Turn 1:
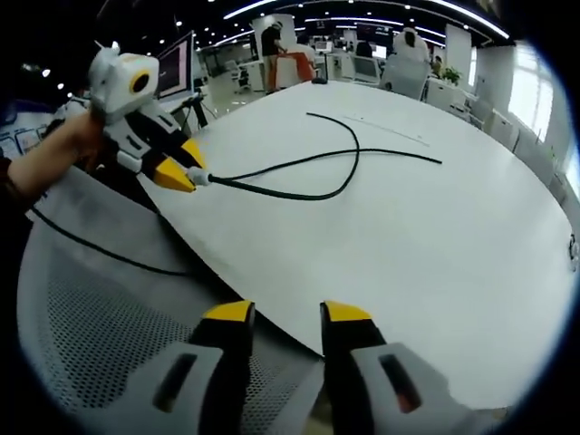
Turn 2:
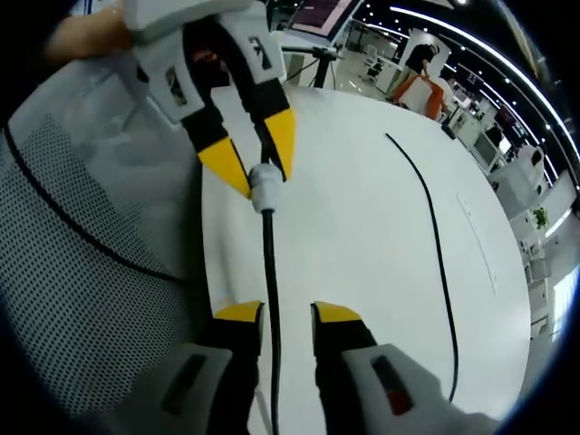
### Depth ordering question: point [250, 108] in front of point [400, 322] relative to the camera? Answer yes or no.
Yes

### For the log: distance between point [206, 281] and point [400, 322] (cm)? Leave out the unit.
23.9

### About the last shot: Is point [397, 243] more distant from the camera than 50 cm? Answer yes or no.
No

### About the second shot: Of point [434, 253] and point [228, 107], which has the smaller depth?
point [434, 253]

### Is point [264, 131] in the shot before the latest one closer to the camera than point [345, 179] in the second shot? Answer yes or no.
No

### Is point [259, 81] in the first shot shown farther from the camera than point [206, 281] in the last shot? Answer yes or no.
Yes

